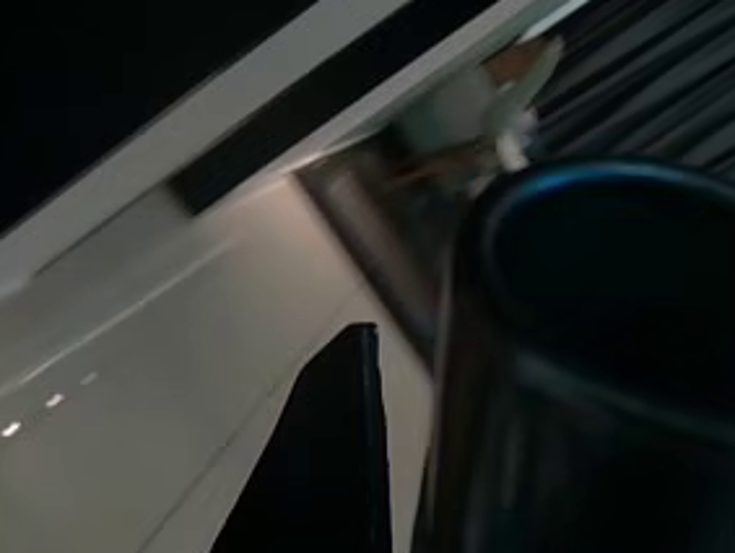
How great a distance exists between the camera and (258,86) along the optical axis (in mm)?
913

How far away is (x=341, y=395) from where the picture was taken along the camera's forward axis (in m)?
0.090

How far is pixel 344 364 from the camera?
0.097 m

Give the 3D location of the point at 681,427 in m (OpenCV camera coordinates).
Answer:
(0.017, 0.008, 0.058)

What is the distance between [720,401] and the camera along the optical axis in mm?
59

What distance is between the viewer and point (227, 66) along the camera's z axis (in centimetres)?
73.6

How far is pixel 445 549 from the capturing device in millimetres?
70

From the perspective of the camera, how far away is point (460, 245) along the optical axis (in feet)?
0.219

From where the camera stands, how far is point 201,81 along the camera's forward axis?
0.739 m

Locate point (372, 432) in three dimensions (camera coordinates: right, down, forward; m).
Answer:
(0.000, 0.013, 0.087)

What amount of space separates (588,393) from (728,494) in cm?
1.0

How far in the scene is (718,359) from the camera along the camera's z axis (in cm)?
6.9

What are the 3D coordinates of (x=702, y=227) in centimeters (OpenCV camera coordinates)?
(2.3, -0.3, 7.2)
